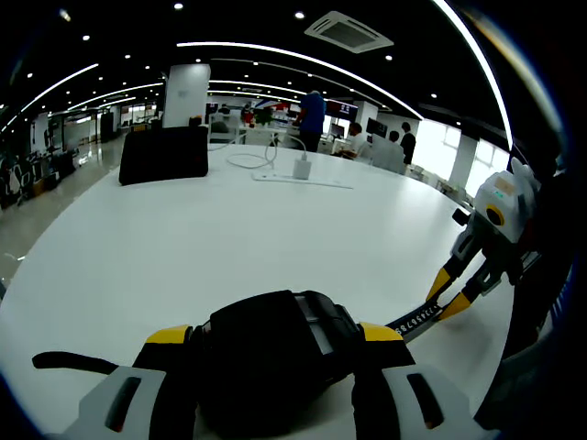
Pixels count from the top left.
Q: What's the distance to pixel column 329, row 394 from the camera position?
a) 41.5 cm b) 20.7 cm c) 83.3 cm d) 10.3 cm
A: d) 10.3 cm
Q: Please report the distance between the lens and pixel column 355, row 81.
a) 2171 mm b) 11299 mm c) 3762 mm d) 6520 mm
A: c) 3762 mm
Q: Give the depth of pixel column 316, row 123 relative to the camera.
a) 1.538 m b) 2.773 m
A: b) 2.773 m
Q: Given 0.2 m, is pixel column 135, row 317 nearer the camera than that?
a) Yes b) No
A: a) Yes
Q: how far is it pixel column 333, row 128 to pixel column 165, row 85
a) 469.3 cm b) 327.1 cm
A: a) 469.3 cm
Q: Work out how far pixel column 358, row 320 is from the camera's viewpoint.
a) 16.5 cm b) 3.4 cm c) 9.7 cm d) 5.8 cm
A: a) 16.5 cm
